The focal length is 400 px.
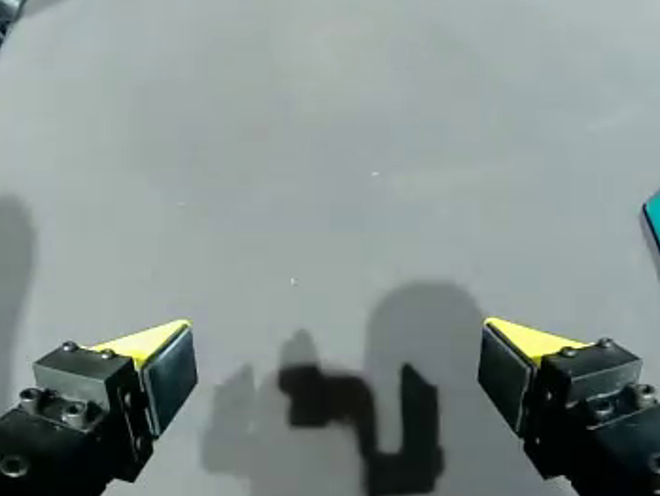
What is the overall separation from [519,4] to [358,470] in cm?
40.8

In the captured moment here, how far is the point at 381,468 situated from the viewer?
0.206m

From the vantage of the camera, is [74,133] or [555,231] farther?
[74,133]

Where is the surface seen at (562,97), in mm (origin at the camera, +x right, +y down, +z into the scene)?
(190, -116, 270)

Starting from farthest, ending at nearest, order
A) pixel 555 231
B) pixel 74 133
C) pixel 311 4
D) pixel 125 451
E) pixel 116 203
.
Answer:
pixel 311 4
pixel 74 133
pixel 116 203
pixel 555 231
pixel 125 451

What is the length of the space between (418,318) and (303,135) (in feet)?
0.479

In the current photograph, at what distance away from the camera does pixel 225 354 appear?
0.232 metres

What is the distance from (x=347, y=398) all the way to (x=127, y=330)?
146 mm

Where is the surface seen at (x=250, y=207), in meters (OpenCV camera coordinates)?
(-0.052, -0.026, 0.259)

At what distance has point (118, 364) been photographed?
7.9cm

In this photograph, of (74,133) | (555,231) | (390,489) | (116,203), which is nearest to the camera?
(390,489)

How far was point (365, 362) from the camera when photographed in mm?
226

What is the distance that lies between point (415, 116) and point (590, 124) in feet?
0.489

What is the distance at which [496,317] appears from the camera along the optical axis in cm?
22.7

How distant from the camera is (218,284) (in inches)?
9.65

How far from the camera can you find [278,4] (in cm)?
31.8

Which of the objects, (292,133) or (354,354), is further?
(292,133)

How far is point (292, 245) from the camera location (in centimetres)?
25.0

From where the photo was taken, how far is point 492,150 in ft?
0.852

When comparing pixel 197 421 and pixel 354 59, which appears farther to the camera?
pixel 354 59

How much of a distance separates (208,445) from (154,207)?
6.45 inches

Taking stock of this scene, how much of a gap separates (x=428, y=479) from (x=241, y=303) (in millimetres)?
155

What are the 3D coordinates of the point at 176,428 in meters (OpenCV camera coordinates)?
(-0.093, 0.115, 0.219)
